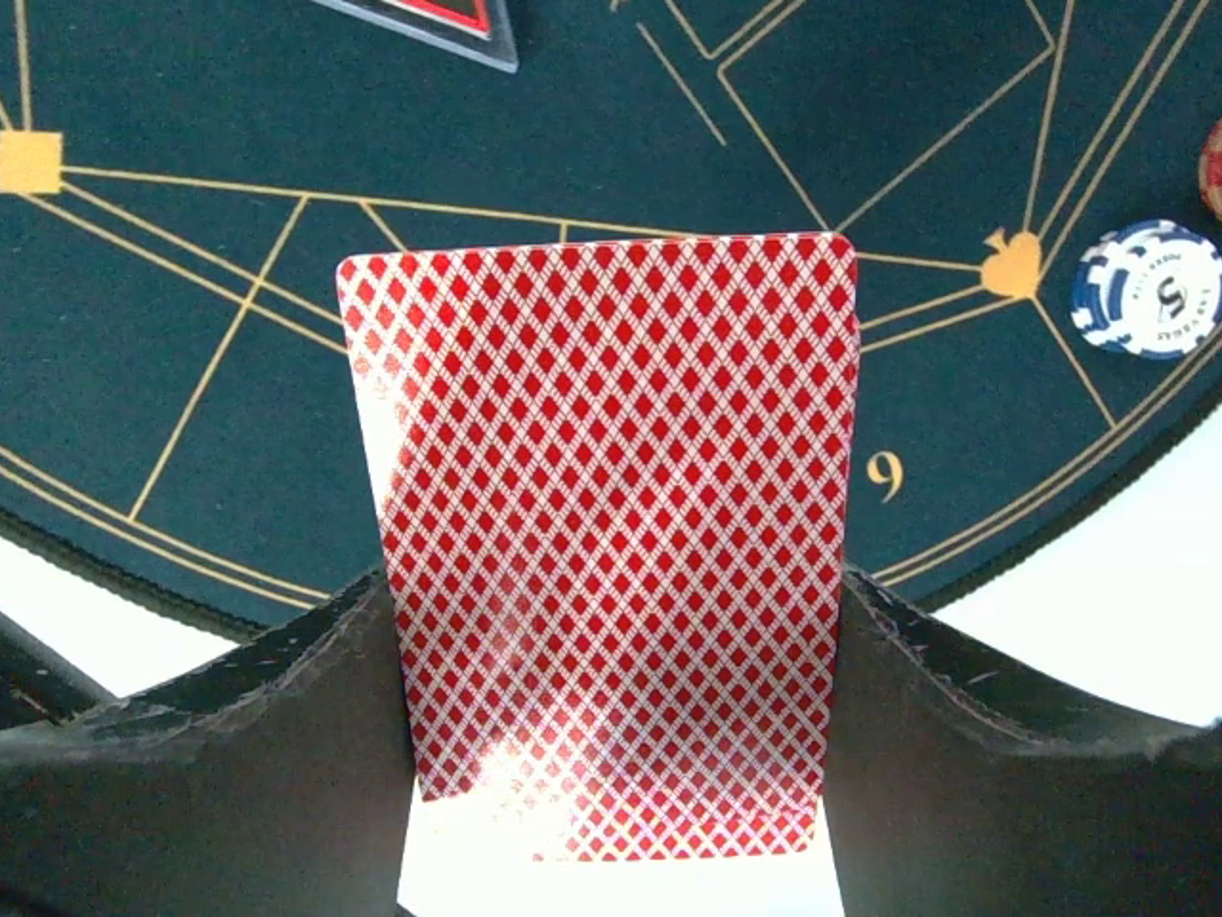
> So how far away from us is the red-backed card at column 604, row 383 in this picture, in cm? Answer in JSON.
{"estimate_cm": 10.2}
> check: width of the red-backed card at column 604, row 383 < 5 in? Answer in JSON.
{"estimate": true}
